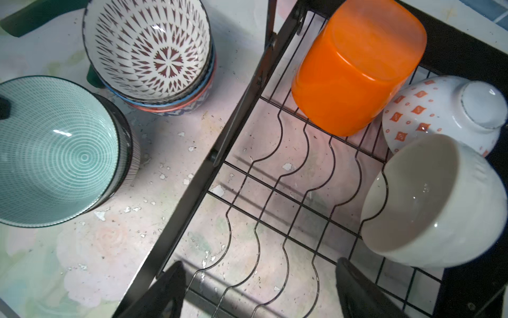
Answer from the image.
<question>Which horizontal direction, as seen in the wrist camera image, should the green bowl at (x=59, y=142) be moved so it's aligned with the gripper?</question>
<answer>right</answer>
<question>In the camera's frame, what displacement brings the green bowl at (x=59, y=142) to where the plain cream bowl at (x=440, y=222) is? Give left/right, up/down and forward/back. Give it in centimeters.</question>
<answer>32 cm to the right, 6 cm down, 6 cm back</answer>
